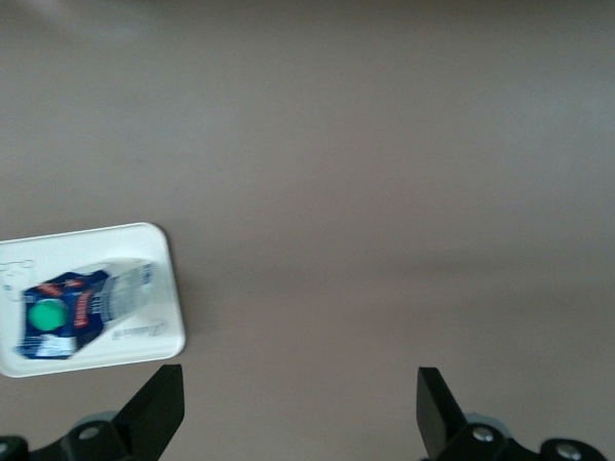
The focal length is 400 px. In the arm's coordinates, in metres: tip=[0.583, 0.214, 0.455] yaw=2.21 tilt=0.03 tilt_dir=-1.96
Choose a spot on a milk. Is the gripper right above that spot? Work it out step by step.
Milk: pixel (62, 313)
Going straight down, the gripper lands at: (325, 243)
Gap right in the image ≈ -0.288 m
Gap up in the image ≈ -0.052 m
Image right, in the arm's axes = (cos(yaw), sin(yaw)) = (cos(2.21), sin(2.21)) = (-0.597, 0.803)
Image up, in the arm's axes = (-sin(yaw), cos(yaw)) = (-0.803, -0.597)
Move = gap right × image right + gap up × image up = -0.288 × (-0.597, 0.803) + (-0.052) × (-0.803, -0.597) = (0.214, -0.200) m
New position = tip + move = (0.583, 0.214) + (0.214, -0.200) = (0.797, 0.014) m
Length of the move = √(0.214² + (-0.200)²) = 0.293 m
Lined up (within 0.02 m)? 0.293 ≥ 0.02, so no
